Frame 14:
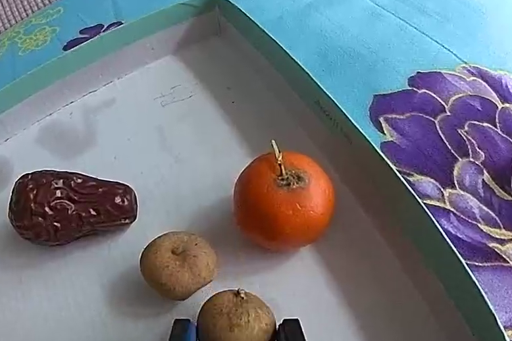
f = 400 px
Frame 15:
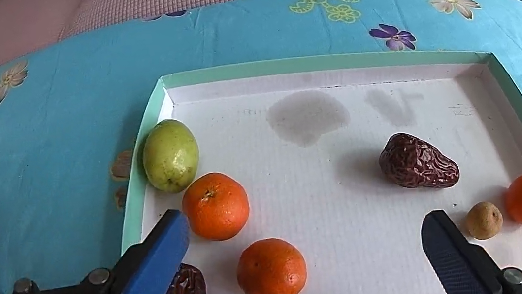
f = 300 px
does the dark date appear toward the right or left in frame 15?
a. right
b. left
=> a.
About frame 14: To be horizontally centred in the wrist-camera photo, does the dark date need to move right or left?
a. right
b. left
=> a.
